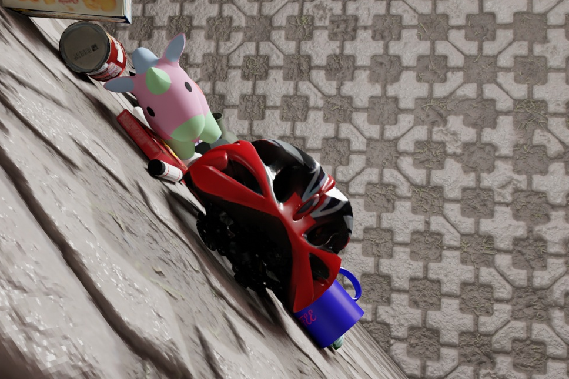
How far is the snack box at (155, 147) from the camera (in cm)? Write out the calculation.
Opposite edges: (117, 115), (179, 181)
True size ~ 13.1 cm
Size in the image = sqrt((179 - 117)**2 + (181 - 115)**2) = 91 px
Focal length ~ 540 px
Depth = focal length * true size / size in the image = 540 * 13.1 / 91 = 77.7 cm
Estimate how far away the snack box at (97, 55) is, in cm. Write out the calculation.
Opposite edges: (59, 51), (125, 51)
True size ~ 9.4 cm
Size in the image = 125 - 59 = 66 px
Depth = focal length * true size / size in the image = 540 * 9.4 / 66 = 76.9 cm
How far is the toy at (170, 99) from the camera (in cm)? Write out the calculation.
Opposite edges: (133, 52), (222, 135)
True size ~ 17.3 cm
Size in the image = sqrt((222 - 133)**2 + (135 - 52)**2) = 122 px
Depth = focal length * true size / size in the image = 540 * 17.3 / 122 = 76.6 cm
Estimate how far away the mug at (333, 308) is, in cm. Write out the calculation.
Opposite edges: (311, 336), (361, 286)
True size ~ 10.2 cm
Size in the image = sqrt((361 - 311)**2 + (336 - 286)**2) = 71 px
Depth = focal length * true size / size in the image = 540 * 10.2 / 71 = 77.6 cm
